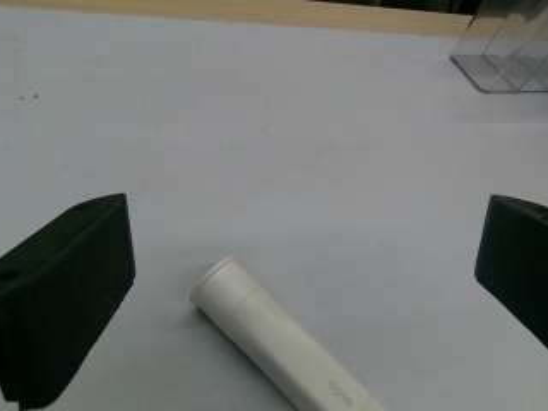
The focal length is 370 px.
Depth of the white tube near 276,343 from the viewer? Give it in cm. Approximately 14.5 centimetres.
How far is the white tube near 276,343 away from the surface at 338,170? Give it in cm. Approximately 12.8 centimetres.
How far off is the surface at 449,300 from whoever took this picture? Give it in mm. Approximately 198 millimetres.
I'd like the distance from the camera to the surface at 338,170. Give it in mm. Approximately 240 millimetres.
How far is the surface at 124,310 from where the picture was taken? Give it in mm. Approximately 164 millimetres.
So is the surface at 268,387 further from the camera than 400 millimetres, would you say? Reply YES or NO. NO.
